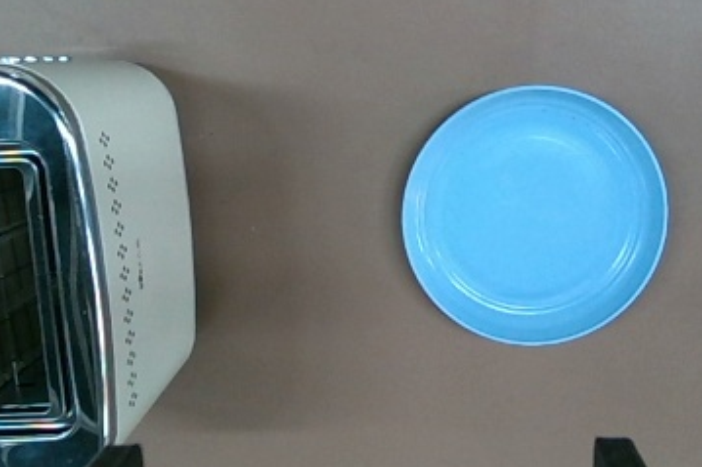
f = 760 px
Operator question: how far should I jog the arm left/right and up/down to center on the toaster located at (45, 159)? left by 18.8 cm and up by 4.8 cm
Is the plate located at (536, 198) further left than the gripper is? no
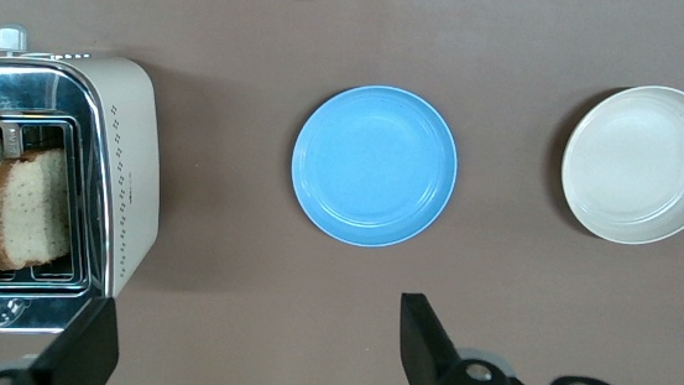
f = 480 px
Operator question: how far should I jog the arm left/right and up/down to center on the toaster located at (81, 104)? left by 16.7 cm and up by 5.7 cm
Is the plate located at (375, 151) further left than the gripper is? no
